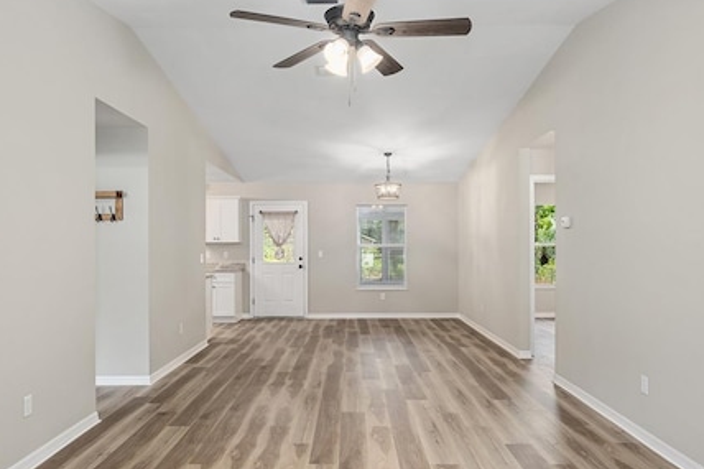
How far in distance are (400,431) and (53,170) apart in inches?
110

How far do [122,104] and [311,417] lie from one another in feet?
9.28

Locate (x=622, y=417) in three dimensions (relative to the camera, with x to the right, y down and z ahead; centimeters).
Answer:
(186, 126, 349)

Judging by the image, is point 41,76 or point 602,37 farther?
point 602,37

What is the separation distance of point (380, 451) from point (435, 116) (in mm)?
4134

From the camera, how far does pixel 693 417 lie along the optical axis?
9.23ft

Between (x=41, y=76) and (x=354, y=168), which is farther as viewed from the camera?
(x=354, y=168)

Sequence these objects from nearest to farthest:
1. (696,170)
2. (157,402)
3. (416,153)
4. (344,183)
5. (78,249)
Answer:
1. (696,170)
2. (78,249)
3. (157,402)
4. (416,153)
5. (344,183)

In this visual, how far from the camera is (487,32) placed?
4.38 meters

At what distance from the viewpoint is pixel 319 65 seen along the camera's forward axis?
4906mm

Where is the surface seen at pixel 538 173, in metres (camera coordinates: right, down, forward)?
(2.13, -0.69, 5.84)

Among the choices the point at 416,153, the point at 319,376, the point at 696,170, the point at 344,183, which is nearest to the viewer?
the point at 696,170

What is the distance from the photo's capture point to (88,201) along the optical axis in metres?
3.48

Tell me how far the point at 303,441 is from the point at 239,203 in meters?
6.22

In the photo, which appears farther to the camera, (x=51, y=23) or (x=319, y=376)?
(x=319, y=376)

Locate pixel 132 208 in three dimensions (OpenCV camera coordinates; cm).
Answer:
(-198, -23, 456)

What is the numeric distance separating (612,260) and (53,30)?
4.03m

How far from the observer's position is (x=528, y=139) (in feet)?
17.7

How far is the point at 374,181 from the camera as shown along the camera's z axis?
29.0ft

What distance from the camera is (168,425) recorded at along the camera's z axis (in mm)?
3517

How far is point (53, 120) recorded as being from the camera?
313 centimetres

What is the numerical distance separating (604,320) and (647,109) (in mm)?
1512

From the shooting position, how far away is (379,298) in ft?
29.3
